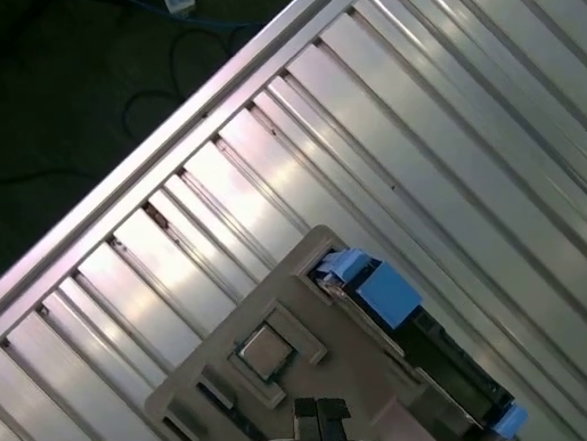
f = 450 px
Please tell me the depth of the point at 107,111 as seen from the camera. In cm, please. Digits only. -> 122.4
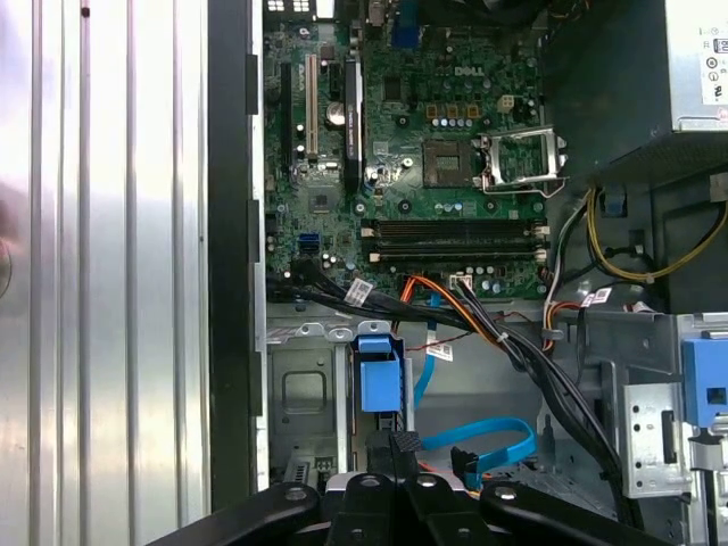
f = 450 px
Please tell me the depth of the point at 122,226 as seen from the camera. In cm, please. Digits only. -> 39.0
